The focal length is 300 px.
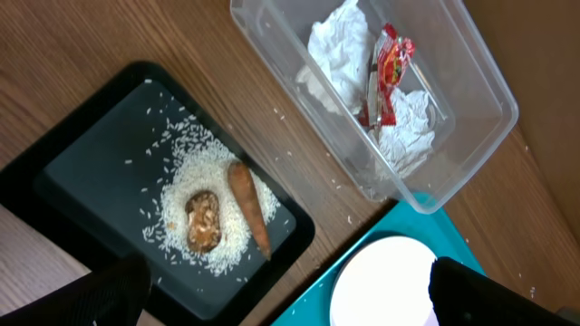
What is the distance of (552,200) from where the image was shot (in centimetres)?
53.0

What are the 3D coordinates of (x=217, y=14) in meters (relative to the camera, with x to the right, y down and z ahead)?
(-0.086, -0.173, 0.339)

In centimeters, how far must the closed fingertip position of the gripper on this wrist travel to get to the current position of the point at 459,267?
5.0

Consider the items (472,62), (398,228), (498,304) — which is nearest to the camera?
(498,304)

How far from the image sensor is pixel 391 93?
0.375m

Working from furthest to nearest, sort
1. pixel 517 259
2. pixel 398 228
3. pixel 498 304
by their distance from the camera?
pixel 517 259 → pixel 398 228 → pixel 498 304

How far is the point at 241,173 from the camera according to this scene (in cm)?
32.3

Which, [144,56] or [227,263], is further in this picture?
[227,263]

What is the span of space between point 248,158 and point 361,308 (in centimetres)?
26.1

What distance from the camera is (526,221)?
1.678 ft

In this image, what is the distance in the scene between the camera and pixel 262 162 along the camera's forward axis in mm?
362

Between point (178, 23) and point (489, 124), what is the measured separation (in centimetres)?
39.0

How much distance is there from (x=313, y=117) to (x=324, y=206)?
4.66 inches

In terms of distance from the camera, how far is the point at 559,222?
53.8 cm

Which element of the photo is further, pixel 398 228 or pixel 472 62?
pixel 398 228

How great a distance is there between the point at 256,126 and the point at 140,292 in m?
0.281

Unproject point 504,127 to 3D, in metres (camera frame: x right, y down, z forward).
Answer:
(0.251, -0.043, 0.343)

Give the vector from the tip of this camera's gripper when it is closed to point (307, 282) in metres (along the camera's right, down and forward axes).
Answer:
(0.023, 0.122, 0.292)

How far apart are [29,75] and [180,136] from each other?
152 millimetres

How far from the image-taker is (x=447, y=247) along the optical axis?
1.481 ft

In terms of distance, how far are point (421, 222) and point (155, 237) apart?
362 millimetres

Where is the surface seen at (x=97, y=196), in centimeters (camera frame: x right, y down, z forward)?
(-20.4, 3.5, 30.7)

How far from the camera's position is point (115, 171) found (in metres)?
0.311

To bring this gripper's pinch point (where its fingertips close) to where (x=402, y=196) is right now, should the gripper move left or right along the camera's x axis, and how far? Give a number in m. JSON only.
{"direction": "right", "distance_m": 0.123}

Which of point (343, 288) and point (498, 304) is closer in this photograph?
point (498, 304)

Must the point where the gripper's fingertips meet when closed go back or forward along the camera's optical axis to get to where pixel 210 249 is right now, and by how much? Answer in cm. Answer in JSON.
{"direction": "forward", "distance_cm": 23.7}

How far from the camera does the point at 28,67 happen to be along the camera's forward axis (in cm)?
28.7
